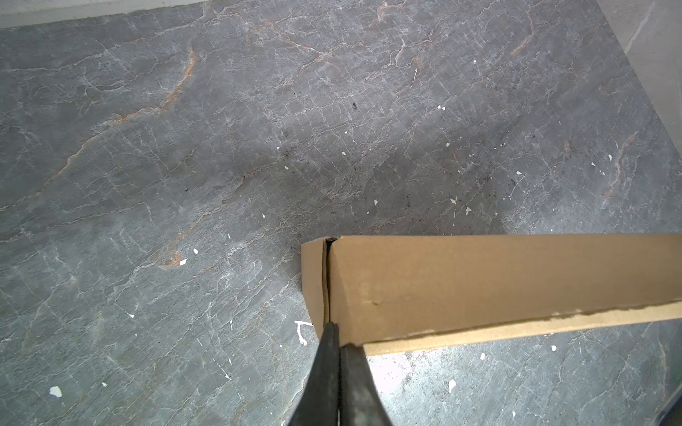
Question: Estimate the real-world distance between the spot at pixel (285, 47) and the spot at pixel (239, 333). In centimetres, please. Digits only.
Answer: 31

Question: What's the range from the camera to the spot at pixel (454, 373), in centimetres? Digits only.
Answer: 28

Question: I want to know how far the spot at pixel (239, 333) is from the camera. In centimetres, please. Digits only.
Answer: 24

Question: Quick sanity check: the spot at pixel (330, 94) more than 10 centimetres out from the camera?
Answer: Yes.

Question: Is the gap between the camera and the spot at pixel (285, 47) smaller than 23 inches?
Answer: Yes.

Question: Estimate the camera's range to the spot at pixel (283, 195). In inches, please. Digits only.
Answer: 11

